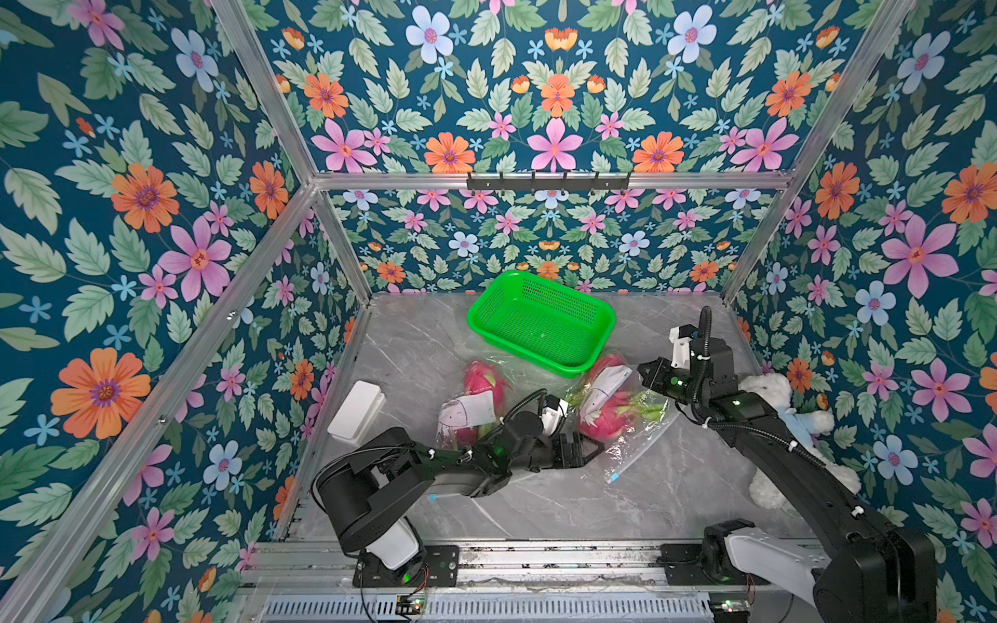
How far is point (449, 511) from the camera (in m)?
0.824
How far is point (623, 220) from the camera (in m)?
1.059
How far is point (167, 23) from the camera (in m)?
0.595
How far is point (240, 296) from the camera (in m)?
0.700
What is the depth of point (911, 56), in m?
0.677
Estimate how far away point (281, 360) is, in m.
0.877
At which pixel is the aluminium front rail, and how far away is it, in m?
(272, 583), 0.736 m
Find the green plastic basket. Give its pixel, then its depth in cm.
(548, 319), 115.5 cm
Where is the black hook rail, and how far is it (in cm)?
(501, 184), 93.5 cm
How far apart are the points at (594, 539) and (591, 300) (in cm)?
60.2
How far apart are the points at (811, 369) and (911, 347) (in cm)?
24.7
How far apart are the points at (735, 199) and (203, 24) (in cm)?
117.6
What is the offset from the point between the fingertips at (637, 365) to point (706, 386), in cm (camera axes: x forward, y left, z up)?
-21.0, -5.1, -1.4
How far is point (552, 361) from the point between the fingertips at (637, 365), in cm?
21.8
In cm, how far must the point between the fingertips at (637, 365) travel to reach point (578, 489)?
30.7
